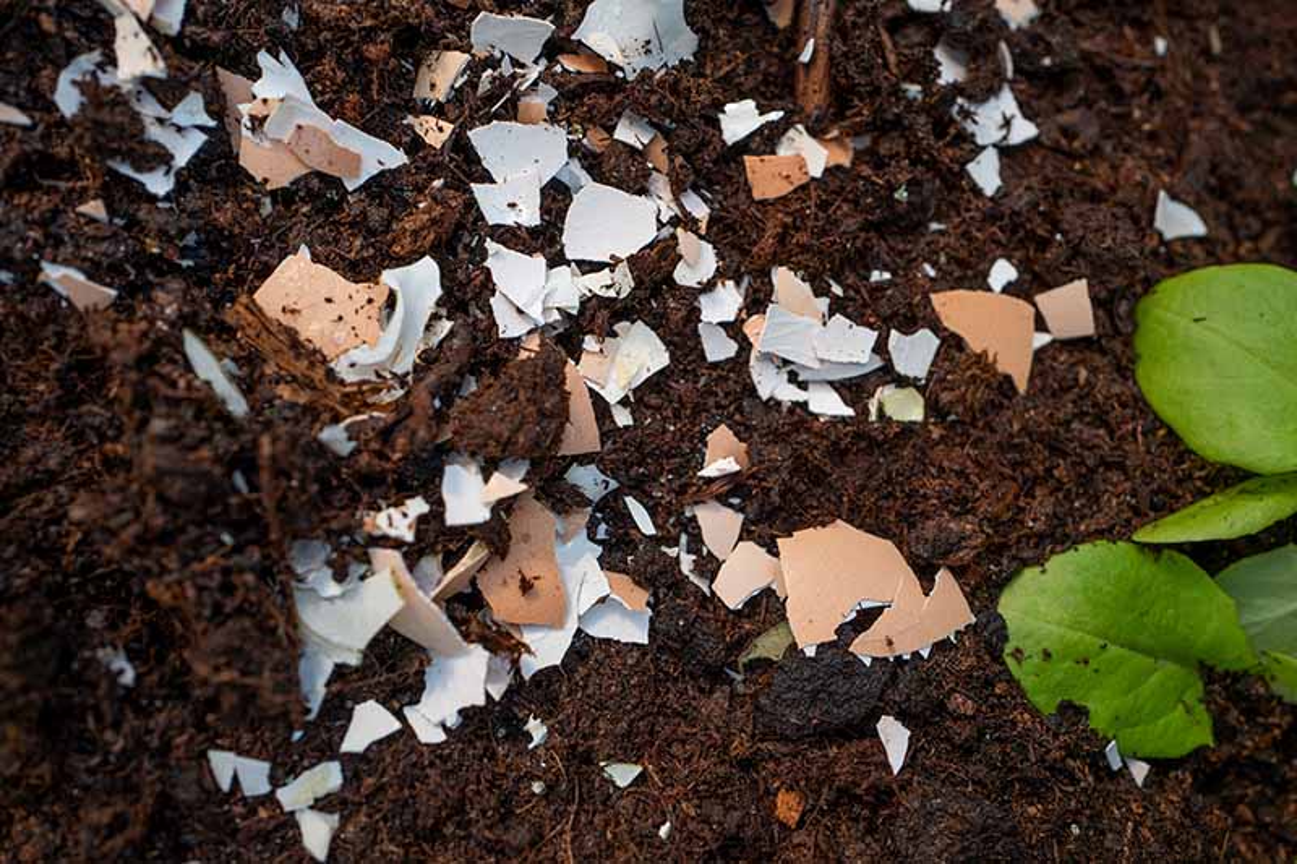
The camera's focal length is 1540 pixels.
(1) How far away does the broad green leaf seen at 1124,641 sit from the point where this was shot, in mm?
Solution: 242 millimetres
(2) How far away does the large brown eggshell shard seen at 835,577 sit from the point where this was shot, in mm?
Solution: 235 millimetres
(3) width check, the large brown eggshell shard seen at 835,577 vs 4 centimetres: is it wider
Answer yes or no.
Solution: no
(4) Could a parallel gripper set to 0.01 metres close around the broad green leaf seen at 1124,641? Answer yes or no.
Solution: no
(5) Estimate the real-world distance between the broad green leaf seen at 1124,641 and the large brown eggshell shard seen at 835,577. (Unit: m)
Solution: 0.048 metres
